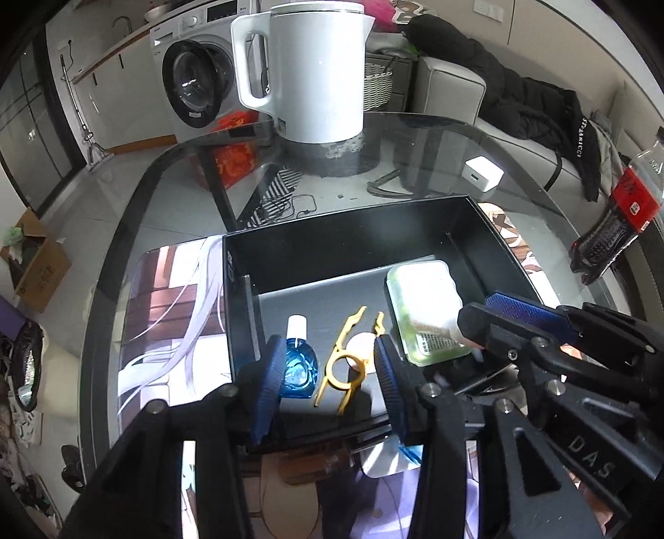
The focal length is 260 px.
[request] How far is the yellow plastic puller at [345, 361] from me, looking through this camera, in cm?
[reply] 16.9 cm.
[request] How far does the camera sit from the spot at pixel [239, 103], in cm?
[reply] 91.7 cm.
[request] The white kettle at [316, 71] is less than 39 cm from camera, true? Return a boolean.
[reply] True
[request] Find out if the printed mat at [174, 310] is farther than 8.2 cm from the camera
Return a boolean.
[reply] True
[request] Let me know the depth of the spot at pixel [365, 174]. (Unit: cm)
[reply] 29.9 cm.
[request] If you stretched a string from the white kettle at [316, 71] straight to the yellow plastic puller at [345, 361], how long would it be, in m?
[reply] 0.340 m.
